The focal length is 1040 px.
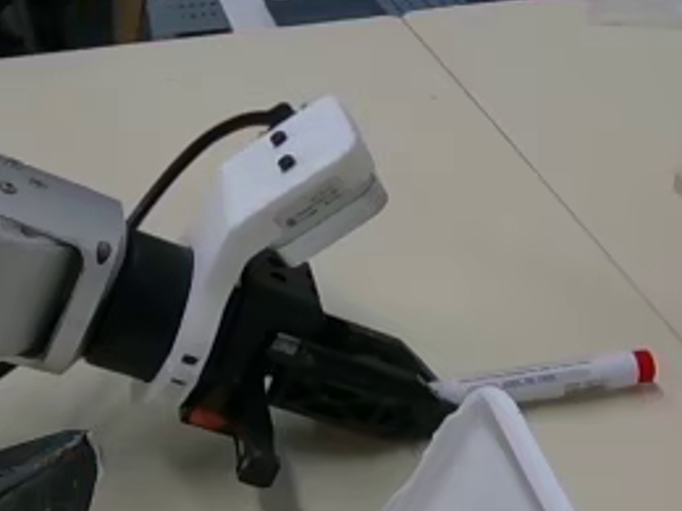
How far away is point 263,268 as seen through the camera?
34.5 centimetres

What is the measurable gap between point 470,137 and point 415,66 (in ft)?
0.362

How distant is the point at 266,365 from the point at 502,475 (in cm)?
11.2

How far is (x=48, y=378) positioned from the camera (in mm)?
416

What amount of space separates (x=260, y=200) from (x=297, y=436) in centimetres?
10.7

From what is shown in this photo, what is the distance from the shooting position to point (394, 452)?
387mm

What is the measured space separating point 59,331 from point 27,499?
256 mm

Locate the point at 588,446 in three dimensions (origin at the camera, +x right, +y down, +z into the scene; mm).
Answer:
(95, 74, 391)

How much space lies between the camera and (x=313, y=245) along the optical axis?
1.137ft

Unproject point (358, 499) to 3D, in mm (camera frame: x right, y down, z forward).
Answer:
(6, 88, 366)

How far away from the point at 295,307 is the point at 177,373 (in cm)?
4.5

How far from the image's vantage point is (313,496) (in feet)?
1.203

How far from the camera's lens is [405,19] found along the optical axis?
30.38 inches

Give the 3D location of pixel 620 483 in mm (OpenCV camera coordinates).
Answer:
(103, 85, 374)

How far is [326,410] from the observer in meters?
0.371

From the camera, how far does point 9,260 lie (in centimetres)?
31.1

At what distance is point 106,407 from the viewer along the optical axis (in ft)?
1.322
